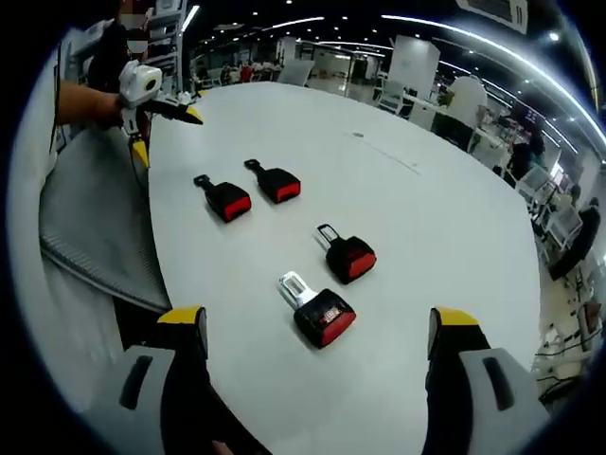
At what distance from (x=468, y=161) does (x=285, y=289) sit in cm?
109.5

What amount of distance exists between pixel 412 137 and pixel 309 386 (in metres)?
0.906

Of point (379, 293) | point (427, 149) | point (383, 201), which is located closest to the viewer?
point (379, 293)

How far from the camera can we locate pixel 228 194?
26.9 centimetres

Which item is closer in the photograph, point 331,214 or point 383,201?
point 331,214

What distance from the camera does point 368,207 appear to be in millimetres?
339

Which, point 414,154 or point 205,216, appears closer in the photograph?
point 205,216

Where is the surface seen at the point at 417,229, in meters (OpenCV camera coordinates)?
(0.190, 0.002, 0.319)

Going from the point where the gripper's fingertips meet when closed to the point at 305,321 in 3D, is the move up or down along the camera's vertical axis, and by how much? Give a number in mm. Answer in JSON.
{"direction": "down", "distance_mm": 25}

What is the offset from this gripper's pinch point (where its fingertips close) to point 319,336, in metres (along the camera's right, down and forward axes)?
(0.006, 0.037, 0.041)

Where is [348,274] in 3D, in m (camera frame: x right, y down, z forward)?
(0.045, 0.051, 0.221)

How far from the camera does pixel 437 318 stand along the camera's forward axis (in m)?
0.064

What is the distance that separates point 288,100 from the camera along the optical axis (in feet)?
2.607

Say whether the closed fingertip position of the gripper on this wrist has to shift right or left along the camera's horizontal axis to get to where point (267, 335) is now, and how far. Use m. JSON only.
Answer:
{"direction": "left", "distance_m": 0.045}

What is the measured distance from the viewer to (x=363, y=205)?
0.340 m

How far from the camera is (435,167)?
55.3 cm

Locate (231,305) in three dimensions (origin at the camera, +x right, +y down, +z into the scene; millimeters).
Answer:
(-82, 82, 193)

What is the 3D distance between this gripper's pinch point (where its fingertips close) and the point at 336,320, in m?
0.060

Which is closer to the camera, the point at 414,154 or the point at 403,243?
the point at 403,243

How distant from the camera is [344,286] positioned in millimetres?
229

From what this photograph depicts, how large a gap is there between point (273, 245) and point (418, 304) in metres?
0.205

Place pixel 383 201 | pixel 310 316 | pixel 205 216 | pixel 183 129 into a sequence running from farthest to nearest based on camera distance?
pixel 183 129 → pixel 383 201 → pixel 205 216 → pixel 310 316

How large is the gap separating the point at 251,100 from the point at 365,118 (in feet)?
1.691

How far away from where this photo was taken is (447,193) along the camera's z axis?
0.442m

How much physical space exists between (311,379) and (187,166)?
1.394ft

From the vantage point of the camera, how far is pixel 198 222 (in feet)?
0.859

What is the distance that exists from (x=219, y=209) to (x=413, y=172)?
47.9cm
